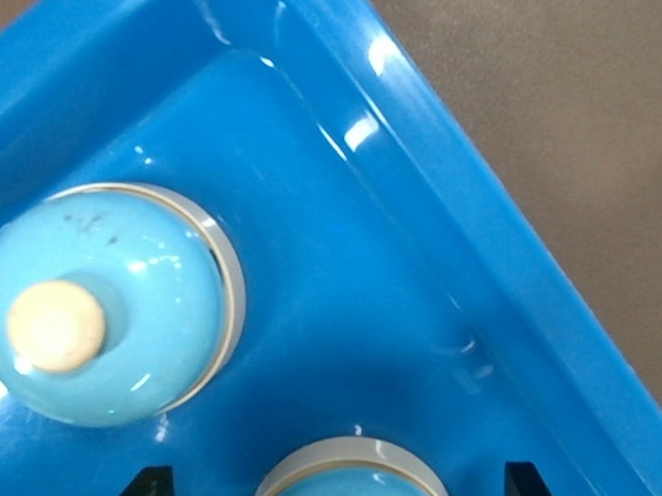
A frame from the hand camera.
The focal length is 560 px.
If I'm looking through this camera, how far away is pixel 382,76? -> roughly 12.8 cm
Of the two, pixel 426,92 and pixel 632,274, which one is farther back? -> pixel 632,274
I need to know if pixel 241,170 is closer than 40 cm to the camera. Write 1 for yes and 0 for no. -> 1
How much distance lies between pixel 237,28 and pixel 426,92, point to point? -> roughly 5.4 cm
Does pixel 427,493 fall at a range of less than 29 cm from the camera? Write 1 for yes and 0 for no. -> 1
